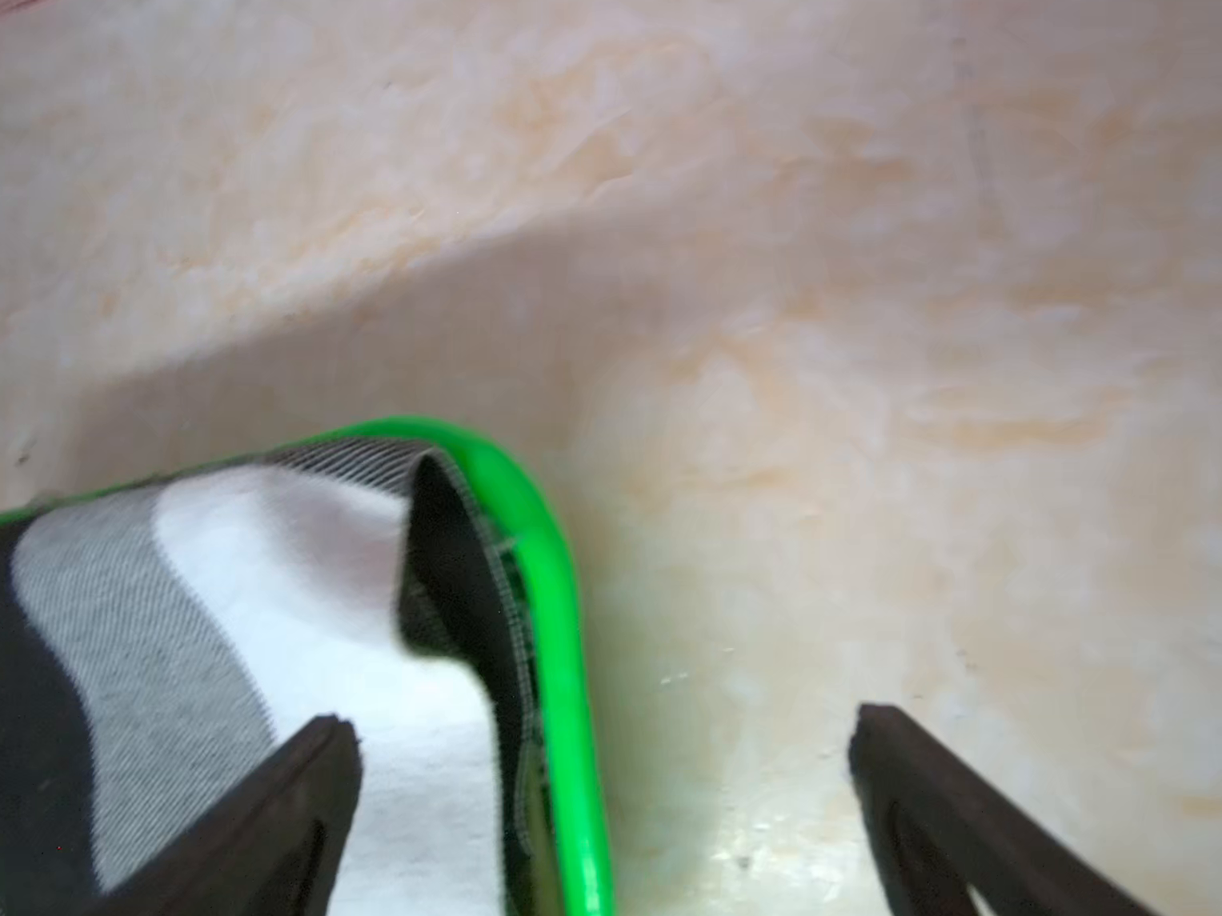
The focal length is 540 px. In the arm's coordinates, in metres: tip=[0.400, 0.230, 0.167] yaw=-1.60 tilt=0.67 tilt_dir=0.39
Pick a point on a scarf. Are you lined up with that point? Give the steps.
Scarf: pixel (159, 610)
Where the gripper would land if lowered vertically: (699, 624)
Gap right in the picture ≈ -0.164 m
Gap up in the picture ≈ 0.011 m
Picture right, in the arm's axes = (cos(yaw), sin(yaw)) = (cos(-1.60), sin(-1.60)) = (-0.029, -1.000)
Picture up, in the arm's axes = (-sin(yaw), cos(yaw)) = (1.000, -0.029)
Move = gap right · picture right + gap up · picture up = -0.164 · (-0.029, -1.000) + 0.011 · (1.000, -0.029) = (0.016, 0.164) m
Goal = tip + move = (0.400, 0.230) + (0.016, 0.164) = (0.416, 0.394) m
Length of the move = √(0.016² + 0.164²) = 0.165 m
Lined up (within 0.02 m)? 0.165 ≥ 0.02, so no
